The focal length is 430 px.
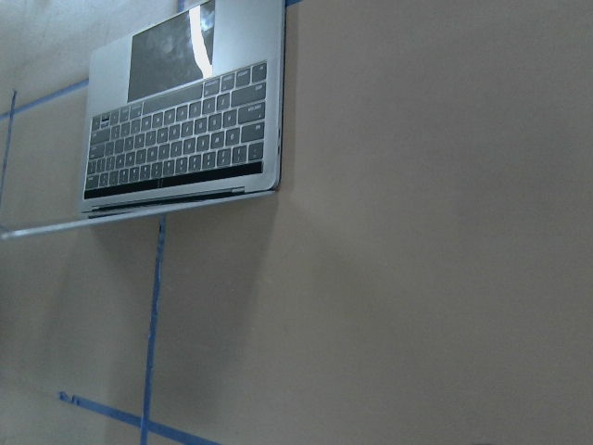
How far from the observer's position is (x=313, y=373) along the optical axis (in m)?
0.323

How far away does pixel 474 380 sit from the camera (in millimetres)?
262

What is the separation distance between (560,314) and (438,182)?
0.352 ft

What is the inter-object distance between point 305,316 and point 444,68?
209 millimetres

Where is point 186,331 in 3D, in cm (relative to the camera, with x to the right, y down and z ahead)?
(-10.4, 10.4, 40.3)

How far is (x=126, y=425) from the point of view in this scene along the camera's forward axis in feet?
1.410

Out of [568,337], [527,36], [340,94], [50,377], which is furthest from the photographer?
[50,377]

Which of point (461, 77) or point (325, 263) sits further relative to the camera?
point (325, 263)

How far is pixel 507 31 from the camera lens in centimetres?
28.0

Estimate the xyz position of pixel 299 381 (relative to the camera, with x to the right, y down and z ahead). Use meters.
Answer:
(0.002, 0.123, 0.329)

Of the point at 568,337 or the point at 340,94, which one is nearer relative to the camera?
the point at 568,337

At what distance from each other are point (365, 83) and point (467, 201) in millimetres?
123

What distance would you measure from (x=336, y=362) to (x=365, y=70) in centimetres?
22.4

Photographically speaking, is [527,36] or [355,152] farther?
[355,152]

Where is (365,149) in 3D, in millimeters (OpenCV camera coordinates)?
(52, -54, 326)

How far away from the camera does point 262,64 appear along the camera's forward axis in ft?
1.264

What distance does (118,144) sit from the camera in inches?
19.51

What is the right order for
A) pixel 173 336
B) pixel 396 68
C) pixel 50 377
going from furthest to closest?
pixel 50 377 > pixel 173 336 > pixel 396 68

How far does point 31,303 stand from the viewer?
570mm

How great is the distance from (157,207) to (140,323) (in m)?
0.121

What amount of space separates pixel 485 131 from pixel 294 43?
0.188 metres

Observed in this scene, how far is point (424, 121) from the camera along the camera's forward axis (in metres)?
0.303

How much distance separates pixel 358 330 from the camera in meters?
0.308
